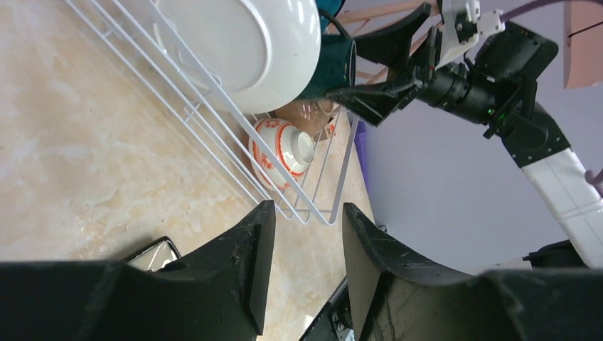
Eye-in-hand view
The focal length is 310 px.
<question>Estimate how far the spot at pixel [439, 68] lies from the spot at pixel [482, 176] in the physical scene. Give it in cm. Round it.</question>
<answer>Approximately 50 cm.</answer>
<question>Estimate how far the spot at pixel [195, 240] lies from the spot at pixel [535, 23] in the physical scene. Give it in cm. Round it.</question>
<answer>Approximately 77 cm.</answer>
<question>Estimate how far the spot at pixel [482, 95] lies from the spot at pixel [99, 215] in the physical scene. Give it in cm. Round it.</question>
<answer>Approximately 44 cm.</answer>
